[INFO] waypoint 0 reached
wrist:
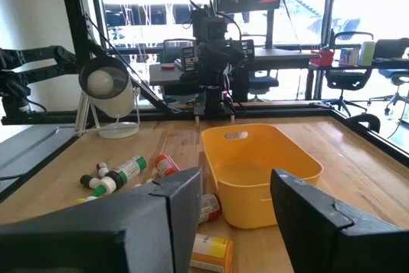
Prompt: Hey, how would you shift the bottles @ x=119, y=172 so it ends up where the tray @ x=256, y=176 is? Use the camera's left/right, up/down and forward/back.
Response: 9.4 inches right, 0.5 inches down, 1.3 inches forward

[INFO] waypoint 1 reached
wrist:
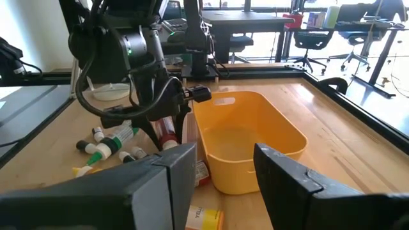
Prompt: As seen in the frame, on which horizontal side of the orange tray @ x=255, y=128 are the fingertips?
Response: left

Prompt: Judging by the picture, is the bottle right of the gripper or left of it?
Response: left

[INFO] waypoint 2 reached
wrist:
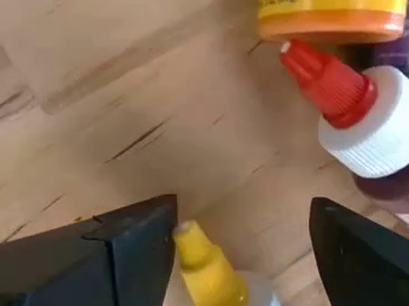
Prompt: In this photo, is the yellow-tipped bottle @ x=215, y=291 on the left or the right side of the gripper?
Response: left

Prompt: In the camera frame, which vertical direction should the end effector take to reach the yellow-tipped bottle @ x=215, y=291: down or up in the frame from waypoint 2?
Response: down

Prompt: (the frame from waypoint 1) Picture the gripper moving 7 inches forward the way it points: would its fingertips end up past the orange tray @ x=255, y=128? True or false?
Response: false

